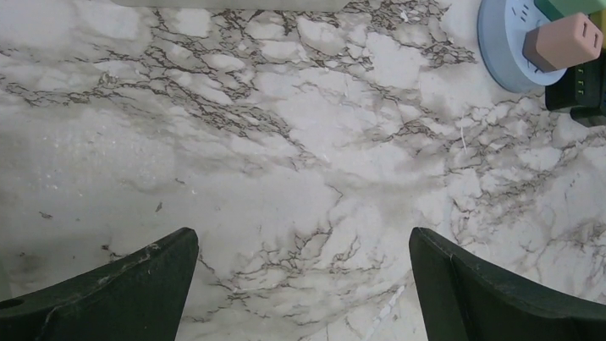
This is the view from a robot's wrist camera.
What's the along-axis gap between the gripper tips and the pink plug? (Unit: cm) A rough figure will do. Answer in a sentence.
To be level with the pink plug, the gripper must still advance 20 cm.
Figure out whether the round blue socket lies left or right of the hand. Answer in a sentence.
To center on the round blue socket, the arm must translate right.
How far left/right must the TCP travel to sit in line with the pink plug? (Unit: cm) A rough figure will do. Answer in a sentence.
Lining my fingers up with the pink plug takes a sideways move of 21 cm right.
